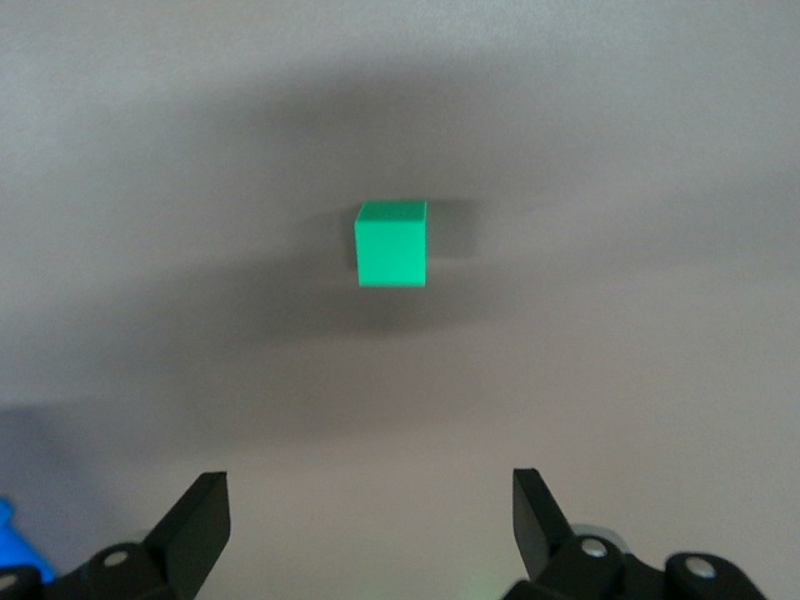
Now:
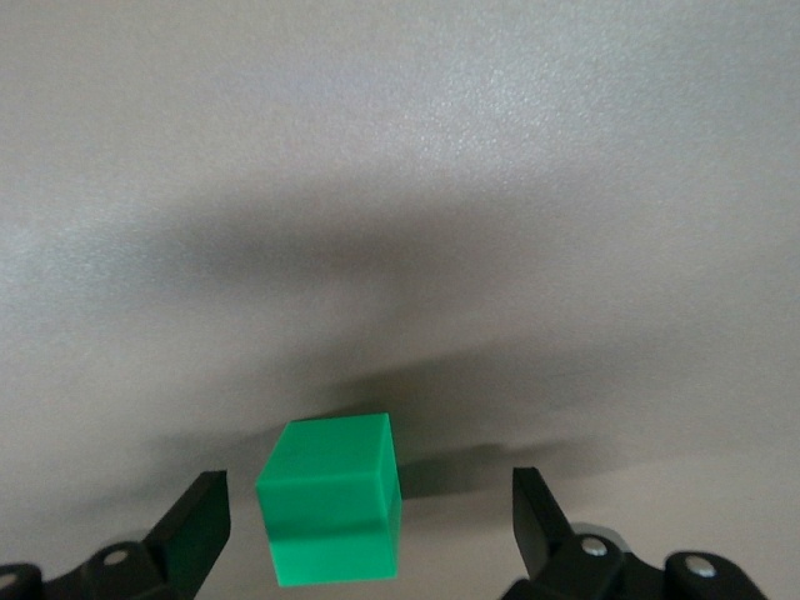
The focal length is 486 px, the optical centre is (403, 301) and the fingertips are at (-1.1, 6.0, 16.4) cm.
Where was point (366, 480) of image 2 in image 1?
[415, 225]
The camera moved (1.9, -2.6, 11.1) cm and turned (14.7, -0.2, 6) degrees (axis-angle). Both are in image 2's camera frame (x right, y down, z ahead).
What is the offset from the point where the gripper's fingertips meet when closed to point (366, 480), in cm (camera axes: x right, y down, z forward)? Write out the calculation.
Same point in image 1: (415, 225)
Lens distortion: small
Corrected for the turn = (415, 225) rotated by (-14.7, 0.2, -6) degrees = (415, 349)
Disparity in y = 349 - 480 = -131 px
Pixels from centre = 349 - 301 = 48 px
Depth = (focal length · move down - pixels from centre · move ahead) / disparity = (486 · (-2.6) - 48 · 11.1) / (-131) = (-1263.6 - 532.8) / (-131) = -1796.4 / (-131) = 13.7 cm
Right of the camera = (x - centre x) · depth / focal length = (366 - 403) · 13.7 / 486 = -1.0 cm
Down from the camera = (y - centre y) · depth / focal length = (480 - 301) · 13.7 / 486 = 5.0 cm
From the fingertips = (right, down, depth) - fingertips = (-1.0, 5.0, 13.7) - (-1.1, 6.0, 16.4) = (0.1, -1.0, -2.7) cm
Between the fingers? maybe
